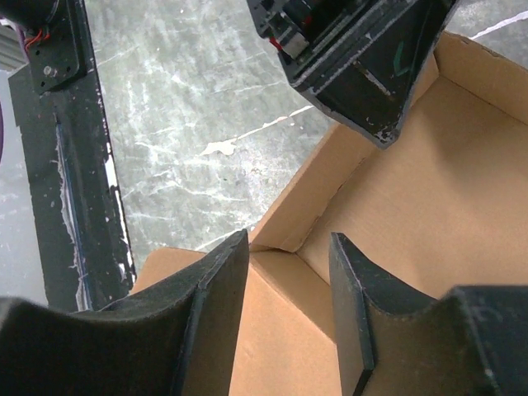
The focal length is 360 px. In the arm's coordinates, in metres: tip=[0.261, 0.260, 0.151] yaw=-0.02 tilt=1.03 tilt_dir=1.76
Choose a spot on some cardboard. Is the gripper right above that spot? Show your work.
Cardboard: pixel (498, 200)
Where the gripper would land: (353, 240)
Error right in the picture ≈ 0.102 m
Error up in the picture ≈ 0.029 m
Picture right, in the arm's axes = (cos(yaw), sin(yaw)) = (cos(-0.02), sin(-0.02)) = (1.000, -0.020)
Picture up, in the arm's axes = (-sin(yaw), cos(yaw)) = (0.020, 1.000)
Move = error right × picture right + error up × picture up = 0.102 × (1.000, -0.020) + 0.029 × (0.020, 1.000) = (0.103, 0.027) m
Target = tip + move = (0.261, 0.260) + (0.103, 0.027) = (0.364, 0.287) m
Distance to move = √(0.103² + 0.027²) = 0.106 m
Lined up (within 0.02 m)? 0.106 ≥ 0.02, so no
